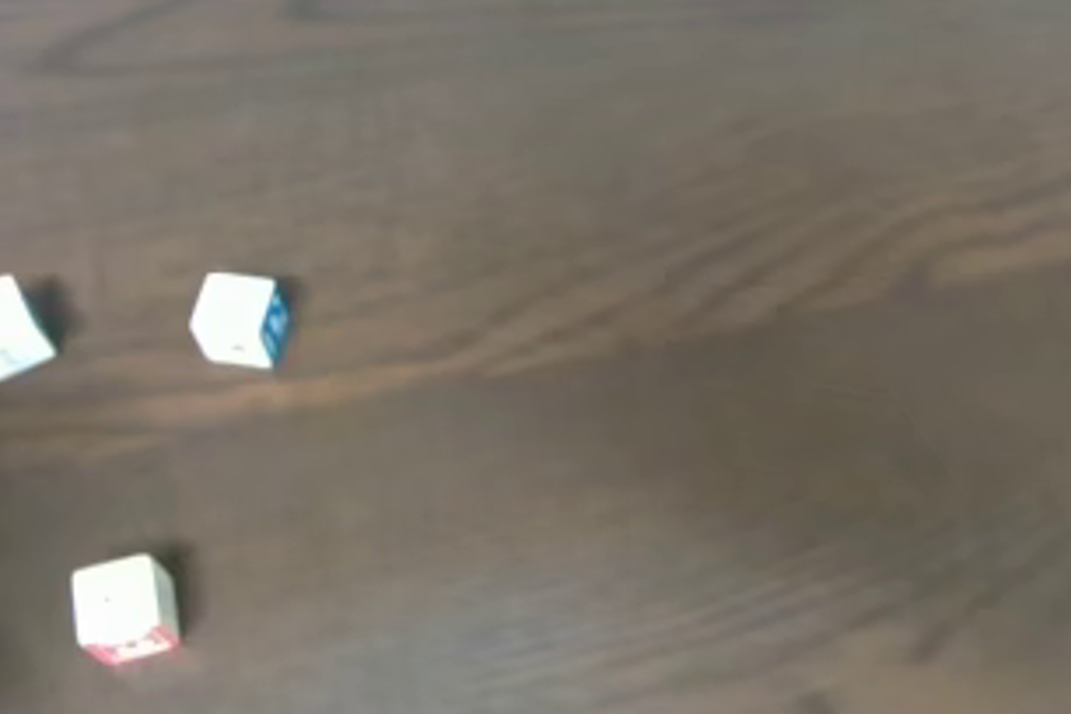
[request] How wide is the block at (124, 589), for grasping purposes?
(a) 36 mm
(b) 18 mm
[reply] (a)
